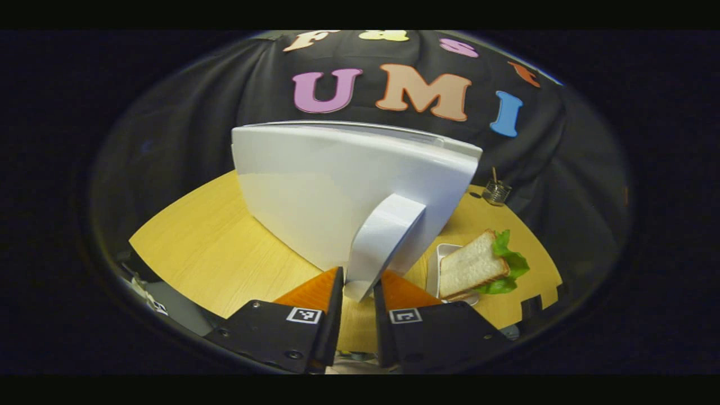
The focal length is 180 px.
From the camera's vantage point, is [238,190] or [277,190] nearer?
[277,190]

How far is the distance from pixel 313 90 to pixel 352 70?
0.629ft

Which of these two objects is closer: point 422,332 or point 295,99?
point 422,332

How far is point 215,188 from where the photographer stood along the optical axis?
46.2 centimetres

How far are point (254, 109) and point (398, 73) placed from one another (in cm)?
66.3

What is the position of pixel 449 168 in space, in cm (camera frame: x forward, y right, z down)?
(7.9, 4.4, -2.1)

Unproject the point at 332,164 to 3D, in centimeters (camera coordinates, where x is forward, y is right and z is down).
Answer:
(12.0, -1.9, -3.2)

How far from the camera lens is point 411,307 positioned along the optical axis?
0.081 meters

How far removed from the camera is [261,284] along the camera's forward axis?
8.57 inches

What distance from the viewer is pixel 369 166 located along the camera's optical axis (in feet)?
0.341

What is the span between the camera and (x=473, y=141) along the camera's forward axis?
597 mm

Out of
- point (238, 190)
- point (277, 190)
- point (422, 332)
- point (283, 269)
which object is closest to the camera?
point (422, 332)

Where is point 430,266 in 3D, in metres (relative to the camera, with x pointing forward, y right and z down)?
(0.293, 0.130, 0.127)

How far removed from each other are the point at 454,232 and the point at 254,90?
103.6 centimetres

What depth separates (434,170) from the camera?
0.084 metres

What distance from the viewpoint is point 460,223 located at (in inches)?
17.90

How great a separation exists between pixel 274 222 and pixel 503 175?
0.865 metres

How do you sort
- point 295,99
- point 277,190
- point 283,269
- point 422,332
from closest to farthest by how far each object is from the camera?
point 422,332 < point 277,190 < point 283,269 < point 295,99

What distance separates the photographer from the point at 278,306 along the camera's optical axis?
7.1 cm

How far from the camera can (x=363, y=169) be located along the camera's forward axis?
4.25 inches

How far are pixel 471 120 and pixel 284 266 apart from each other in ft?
2.636

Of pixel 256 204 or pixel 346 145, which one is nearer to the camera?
pixel 346 145

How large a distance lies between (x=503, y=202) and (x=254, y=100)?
4.071 ft
